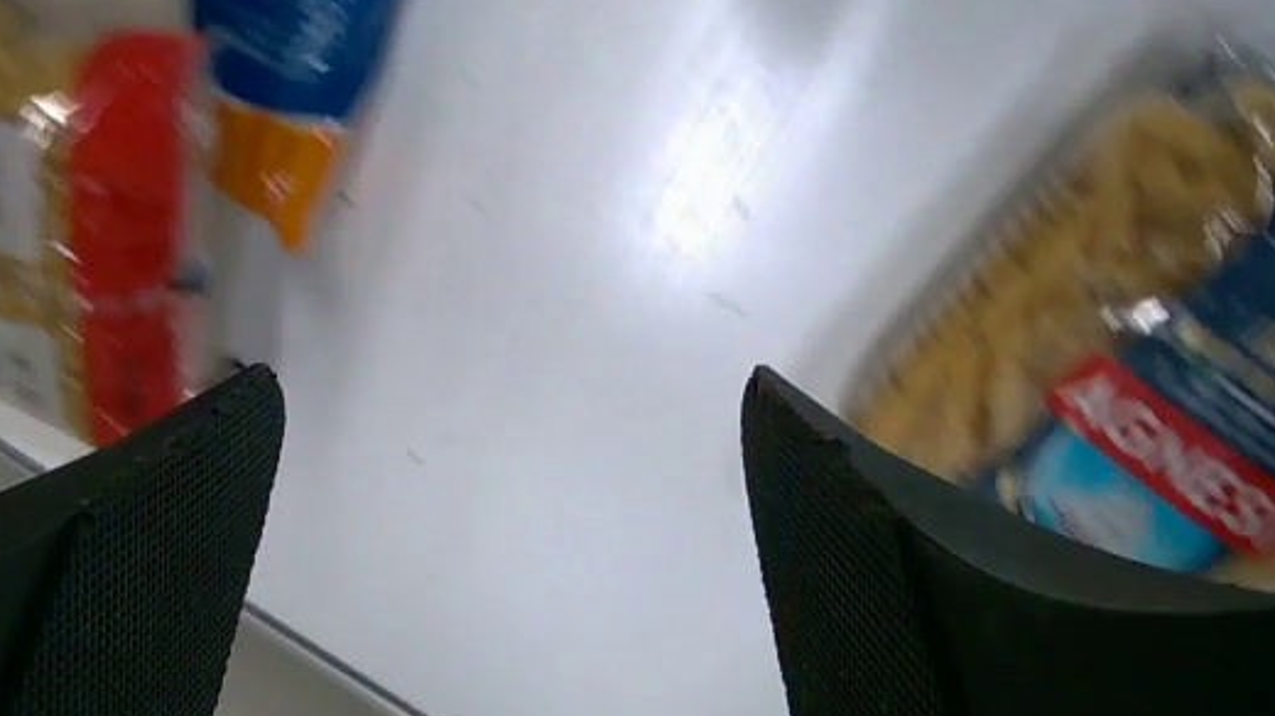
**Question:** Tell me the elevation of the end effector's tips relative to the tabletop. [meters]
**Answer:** roughly 0.210 metres

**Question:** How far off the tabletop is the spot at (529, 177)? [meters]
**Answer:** roughly 0.000 metres

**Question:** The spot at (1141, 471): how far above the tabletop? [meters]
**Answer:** roughly 0.069 metres

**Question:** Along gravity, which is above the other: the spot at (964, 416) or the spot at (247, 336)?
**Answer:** the spot at (964, 416)

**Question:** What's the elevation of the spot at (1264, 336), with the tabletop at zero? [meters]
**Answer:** roughly 0.067 metres

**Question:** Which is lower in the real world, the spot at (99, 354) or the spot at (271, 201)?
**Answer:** the spot at (271, 201)

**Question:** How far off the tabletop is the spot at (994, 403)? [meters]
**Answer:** roughly 0.057 metres

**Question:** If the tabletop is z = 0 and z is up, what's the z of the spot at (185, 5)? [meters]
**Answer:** roughly 0.056 metres

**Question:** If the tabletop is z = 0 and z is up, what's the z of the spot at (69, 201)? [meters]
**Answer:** roughly 0.128 metres

